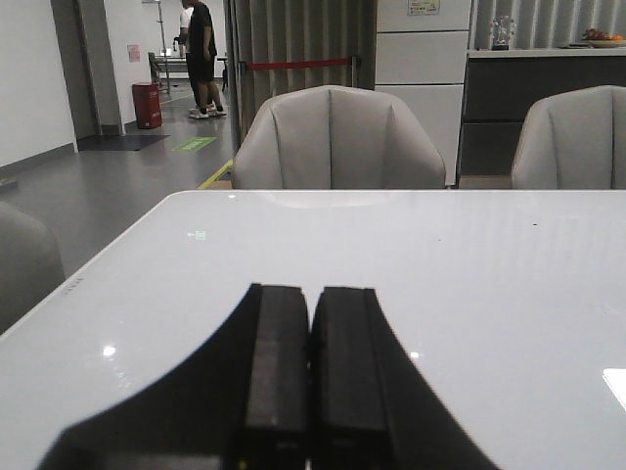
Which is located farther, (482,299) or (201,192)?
(201,192)

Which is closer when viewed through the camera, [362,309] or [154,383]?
[154,383]

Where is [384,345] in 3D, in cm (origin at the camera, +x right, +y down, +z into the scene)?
(1.4, 2.5, 9.2)

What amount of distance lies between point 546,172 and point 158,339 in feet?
2.790

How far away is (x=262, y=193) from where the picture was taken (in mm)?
924

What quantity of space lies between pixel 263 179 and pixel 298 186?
10.4cm

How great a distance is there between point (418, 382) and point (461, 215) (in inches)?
28.55

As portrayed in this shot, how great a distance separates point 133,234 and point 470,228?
20.20 inches

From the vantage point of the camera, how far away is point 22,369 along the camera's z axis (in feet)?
1.424

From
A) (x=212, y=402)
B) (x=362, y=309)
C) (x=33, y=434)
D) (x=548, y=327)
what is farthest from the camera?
(x=548, y=327)

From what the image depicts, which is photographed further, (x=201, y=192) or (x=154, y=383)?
(x=201, y=192)

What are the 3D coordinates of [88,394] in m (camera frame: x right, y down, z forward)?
(-0.186, 0.150, 0.400)

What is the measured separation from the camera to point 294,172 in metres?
1.158

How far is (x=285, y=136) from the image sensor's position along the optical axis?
114.5 centimetres

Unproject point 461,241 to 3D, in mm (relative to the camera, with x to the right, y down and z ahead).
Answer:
(207, 40, 674)

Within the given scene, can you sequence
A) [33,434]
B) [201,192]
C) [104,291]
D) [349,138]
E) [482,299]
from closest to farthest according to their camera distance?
[33,434]
[482,299]
[104,291]
[201,192]
[349,138]

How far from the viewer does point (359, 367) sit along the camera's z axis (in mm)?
85

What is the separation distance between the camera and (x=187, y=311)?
0.519 m

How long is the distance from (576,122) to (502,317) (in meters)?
0.715

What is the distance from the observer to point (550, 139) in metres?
1.012

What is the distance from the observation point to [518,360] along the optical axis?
0.422 meters

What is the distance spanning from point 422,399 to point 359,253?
0.571 metres

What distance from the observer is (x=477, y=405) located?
0.371 meters
